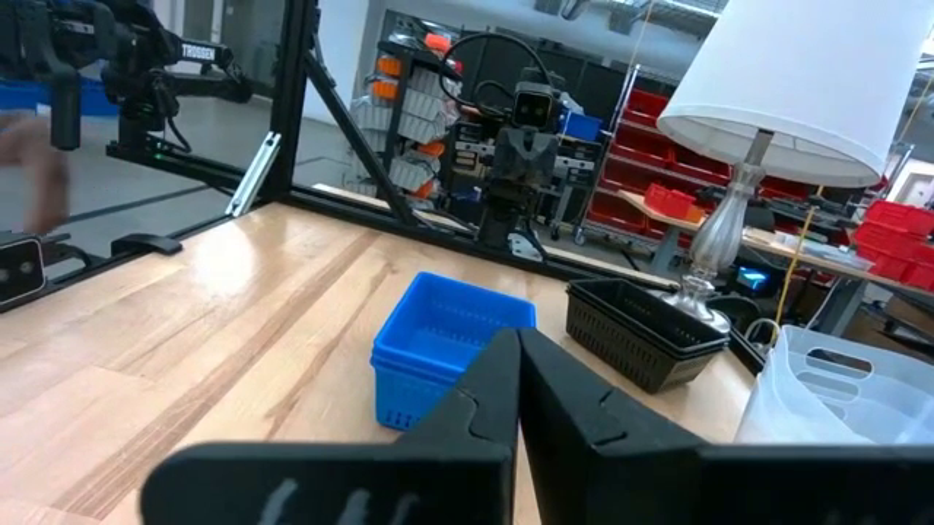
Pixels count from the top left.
The black basket at <639, 334> has a width of 6.1 inches.
